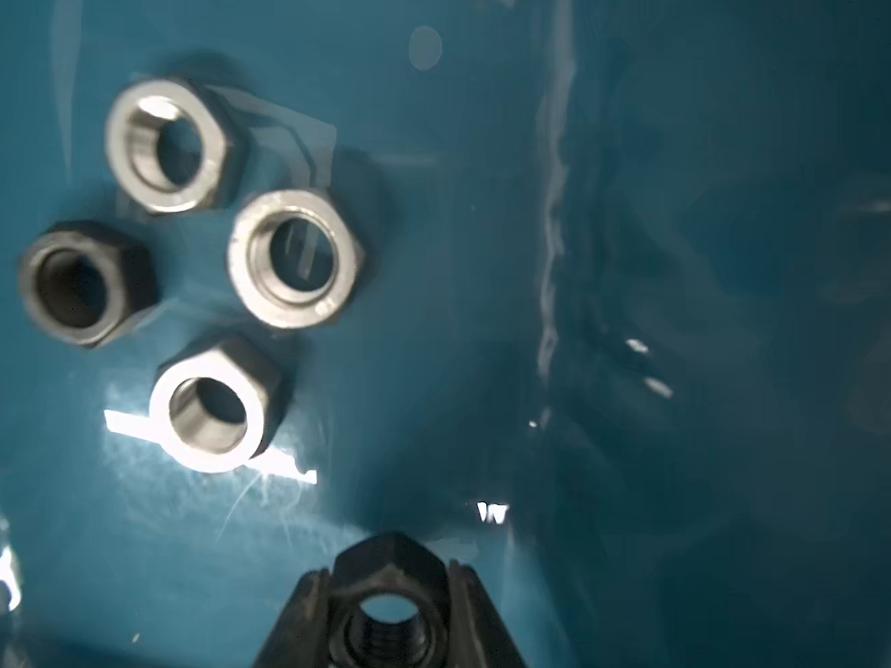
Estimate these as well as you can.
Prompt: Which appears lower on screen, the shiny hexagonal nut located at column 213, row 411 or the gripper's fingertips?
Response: the gripper's fingertips

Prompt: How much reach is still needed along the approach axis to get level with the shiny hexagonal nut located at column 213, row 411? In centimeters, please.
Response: 1.9 cm

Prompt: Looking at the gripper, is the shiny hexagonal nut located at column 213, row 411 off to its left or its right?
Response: left

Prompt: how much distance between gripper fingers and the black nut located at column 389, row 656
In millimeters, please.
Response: 11 mm

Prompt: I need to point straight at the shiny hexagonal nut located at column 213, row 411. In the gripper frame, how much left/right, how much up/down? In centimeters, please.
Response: 4.0 cm to the left, then 3.0 cm up

